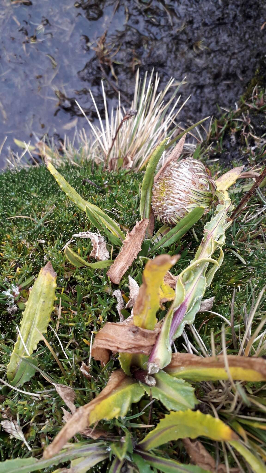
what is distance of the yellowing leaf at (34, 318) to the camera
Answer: Roughly 7.4 in
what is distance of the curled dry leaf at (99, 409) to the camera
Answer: Roughly 5.5 in
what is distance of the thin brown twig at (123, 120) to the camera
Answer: Roughly 9.5 in
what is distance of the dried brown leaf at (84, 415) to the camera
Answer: Roughly 5.3 in
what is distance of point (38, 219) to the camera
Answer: Roughly 9.8 in
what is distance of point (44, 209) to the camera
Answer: Roughly 10.0 in
